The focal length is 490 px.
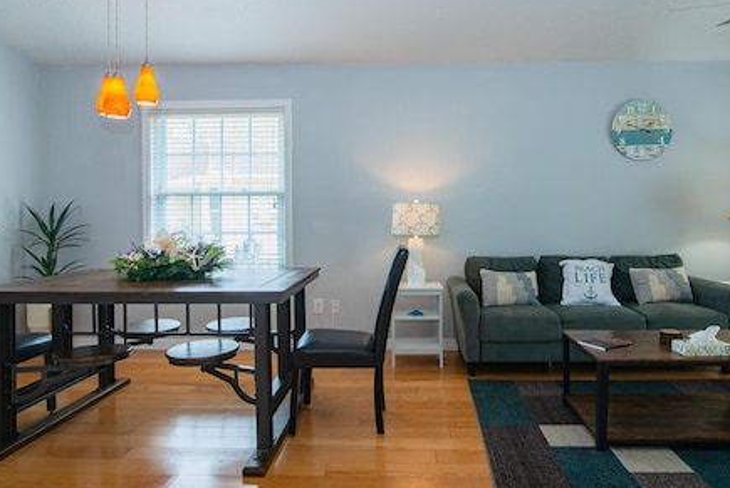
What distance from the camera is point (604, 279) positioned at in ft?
12.0

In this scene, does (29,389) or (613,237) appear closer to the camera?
(29,389)

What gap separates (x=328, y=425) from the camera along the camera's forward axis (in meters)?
2.73

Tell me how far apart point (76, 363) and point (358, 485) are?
5.00ft

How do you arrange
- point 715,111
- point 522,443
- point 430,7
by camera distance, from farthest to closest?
point 715,111, point 430,7, point 522,443

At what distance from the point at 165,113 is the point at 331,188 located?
1584 mm

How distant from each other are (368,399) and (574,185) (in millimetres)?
2489

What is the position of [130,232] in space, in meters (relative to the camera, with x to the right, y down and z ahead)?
(-2.01, -0.11, 4.34)

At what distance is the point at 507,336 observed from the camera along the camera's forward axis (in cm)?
334

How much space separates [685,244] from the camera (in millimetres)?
3970

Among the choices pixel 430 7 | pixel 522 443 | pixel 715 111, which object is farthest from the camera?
pixel 715 111

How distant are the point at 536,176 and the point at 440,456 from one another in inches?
102

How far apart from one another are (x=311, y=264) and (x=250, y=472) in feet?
7.13

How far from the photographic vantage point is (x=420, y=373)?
356 cm

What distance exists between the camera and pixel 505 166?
4.06m

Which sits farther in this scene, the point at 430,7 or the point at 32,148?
the point at 32,148

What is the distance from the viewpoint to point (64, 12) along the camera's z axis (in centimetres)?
349

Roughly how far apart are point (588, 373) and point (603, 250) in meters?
1.15

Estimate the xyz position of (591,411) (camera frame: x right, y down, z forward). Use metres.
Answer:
(1.24, 0.91, 2.62)

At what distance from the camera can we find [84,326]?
14.7 feet

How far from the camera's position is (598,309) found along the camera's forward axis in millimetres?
3430

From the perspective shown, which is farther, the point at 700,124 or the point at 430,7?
the point at 700,124

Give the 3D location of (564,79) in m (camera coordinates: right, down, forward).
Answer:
(1.71, -1.41, 3.98)
